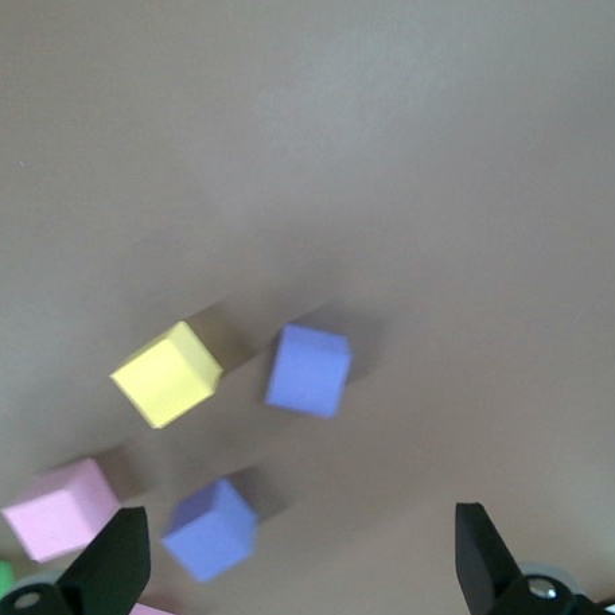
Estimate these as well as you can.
I'm curious, is the purple foam cube at 209,537 wider than 10 cm? Yes or no?
No
To reach the purple foam cube at 209,537, which way would the pink block at 66,505 need to slide across the image, right or left?
Right
